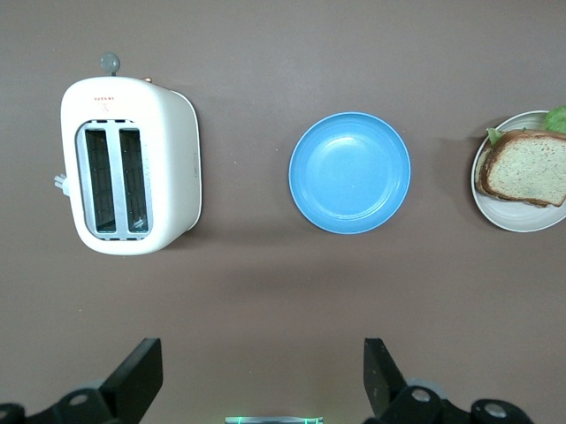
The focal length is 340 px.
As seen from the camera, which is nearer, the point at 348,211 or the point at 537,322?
the point at 348,211

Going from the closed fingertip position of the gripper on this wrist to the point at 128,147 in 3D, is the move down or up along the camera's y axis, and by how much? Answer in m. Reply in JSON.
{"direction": "up", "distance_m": 0.152}

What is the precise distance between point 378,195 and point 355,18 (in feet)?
0.933

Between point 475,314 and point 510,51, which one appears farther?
point 475,314

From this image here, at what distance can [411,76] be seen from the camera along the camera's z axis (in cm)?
55.0

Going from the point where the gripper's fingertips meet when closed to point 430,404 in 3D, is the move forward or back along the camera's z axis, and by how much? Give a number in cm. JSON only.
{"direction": "back", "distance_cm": 6.5}

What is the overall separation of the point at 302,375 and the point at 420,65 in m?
0.592

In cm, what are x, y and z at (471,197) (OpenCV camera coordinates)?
(32.2, -3.2, 59.0)

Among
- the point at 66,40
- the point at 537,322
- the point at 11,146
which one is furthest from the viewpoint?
the point at 537,322

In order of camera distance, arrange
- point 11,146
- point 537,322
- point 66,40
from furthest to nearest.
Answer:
point 537,322
point 11,146
point 66,40

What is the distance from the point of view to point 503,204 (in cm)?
58.4

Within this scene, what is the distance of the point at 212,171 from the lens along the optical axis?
58.2 centimetres

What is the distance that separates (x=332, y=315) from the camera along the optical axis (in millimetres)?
635

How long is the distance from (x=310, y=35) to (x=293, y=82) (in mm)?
76

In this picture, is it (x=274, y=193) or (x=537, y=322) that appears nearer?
(x=274, y=193)

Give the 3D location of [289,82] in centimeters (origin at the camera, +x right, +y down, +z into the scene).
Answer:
(0.6, -21.5, 55.3)

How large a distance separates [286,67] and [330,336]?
482mm

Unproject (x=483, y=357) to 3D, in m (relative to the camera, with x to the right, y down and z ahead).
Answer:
(0.379, 0.272, 0.651)

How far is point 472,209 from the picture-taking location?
23.39 inches

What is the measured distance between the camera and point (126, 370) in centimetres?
12.1

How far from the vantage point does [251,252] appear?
0.611 metres

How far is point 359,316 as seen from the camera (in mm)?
635

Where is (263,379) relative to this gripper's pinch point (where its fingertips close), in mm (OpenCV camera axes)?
(-32, 257, 499)

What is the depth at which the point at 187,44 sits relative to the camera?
0.541 m

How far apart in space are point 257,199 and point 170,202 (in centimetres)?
18.5

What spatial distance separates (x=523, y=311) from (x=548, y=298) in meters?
0.049

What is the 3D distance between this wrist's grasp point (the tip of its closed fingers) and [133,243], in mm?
331
